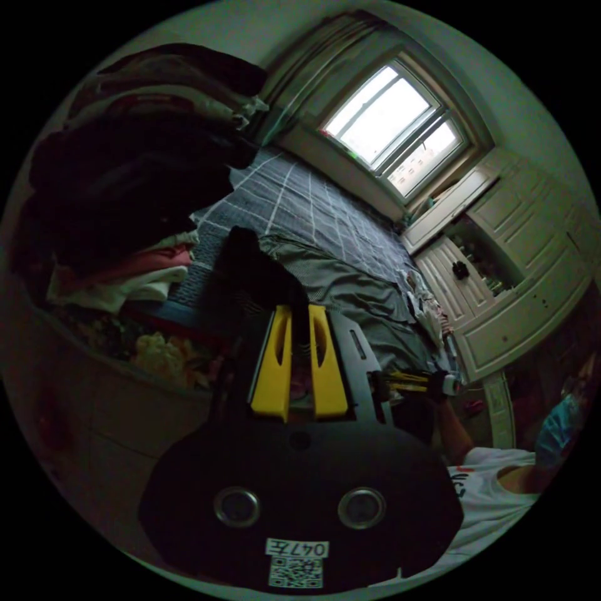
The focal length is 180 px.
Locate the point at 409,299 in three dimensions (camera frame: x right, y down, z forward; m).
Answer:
(1.126, -0.068, 1.663)

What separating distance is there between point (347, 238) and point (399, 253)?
5.321 ft

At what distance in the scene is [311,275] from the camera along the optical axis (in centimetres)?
85.7

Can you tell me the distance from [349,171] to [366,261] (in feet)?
7.03

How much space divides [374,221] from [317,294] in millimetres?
2674

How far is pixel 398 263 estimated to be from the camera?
220.9 centimetres

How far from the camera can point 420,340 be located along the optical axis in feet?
4.49

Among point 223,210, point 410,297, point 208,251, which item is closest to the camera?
point 208,251

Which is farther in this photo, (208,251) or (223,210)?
(223,210)

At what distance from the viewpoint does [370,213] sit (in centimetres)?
299.2

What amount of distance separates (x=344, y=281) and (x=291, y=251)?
37.8 cm

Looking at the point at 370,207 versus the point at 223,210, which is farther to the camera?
the point at 370,207

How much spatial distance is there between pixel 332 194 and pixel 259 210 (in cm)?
167.3

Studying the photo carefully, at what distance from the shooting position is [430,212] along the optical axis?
257.1 centimetres

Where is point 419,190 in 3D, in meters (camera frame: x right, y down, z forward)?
(2.538, -2.503, 2.836)

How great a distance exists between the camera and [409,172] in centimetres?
262.2

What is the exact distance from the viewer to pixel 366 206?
2961 mm

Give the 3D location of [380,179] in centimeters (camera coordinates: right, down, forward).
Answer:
(144.1, -234.4, 260.7)

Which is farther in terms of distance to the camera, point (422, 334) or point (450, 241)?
point (450, 241)

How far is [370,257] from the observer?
160.6 centimetres

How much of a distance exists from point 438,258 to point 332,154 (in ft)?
7.98

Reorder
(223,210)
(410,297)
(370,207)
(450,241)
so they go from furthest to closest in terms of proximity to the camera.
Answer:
1. (370,207)
2. (450,241)
3. (410,297)
4. (223,210)

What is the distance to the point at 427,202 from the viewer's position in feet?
8.86
